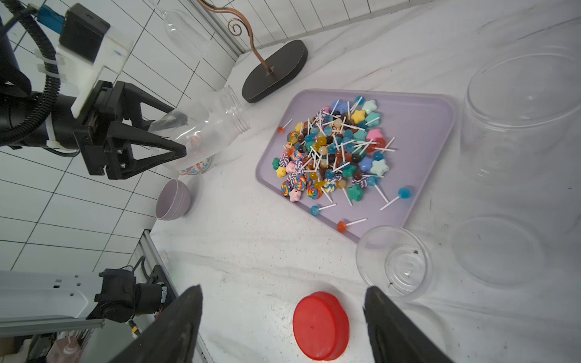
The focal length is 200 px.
What's the fingertip-to-target distance if the target is the lilac tray at column 416, row 116, in cm? -> 31.7
Say the move that gets the fingers lined up with the red lid at column 319, row 319. Measure in cm. -> 4.6 right and 17.2 down
what depth is the red lid at column 319, row 319 at
Measure in cm. -> 25.6
